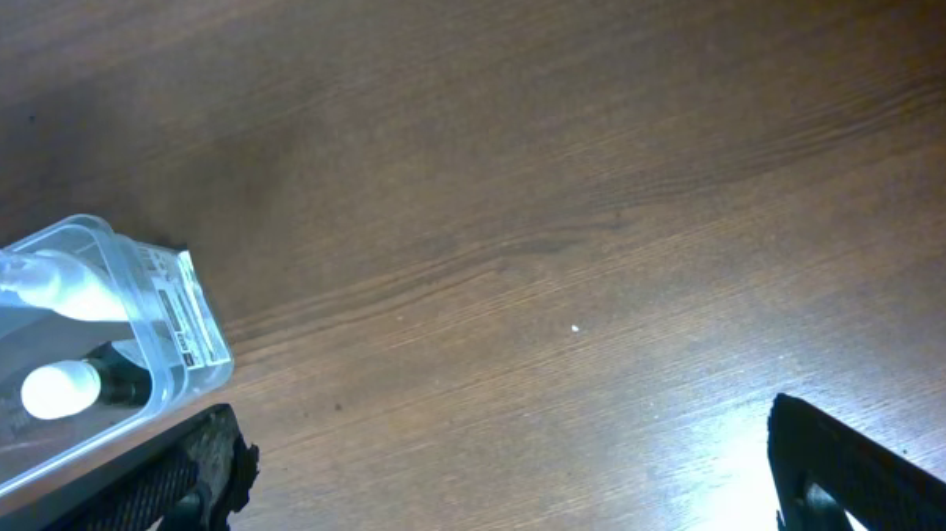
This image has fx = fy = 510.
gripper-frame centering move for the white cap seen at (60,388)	24 cm to the left and 12 cm down.
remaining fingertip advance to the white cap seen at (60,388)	15 cm.
